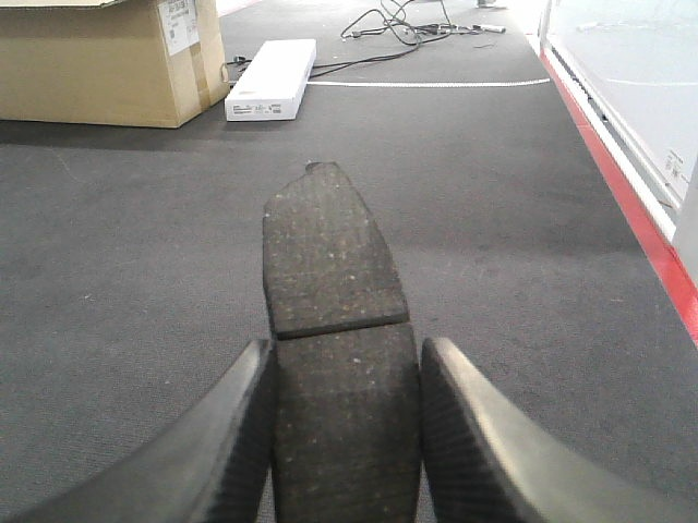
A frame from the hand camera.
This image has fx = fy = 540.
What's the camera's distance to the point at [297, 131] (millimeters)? about 1030mm
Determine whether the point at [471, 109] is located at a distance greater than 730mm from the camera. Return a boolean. true
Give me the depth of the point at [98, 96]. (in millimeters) about 1060mm
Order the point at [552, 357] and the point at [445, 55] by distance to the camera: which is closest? the point at [552, 357]
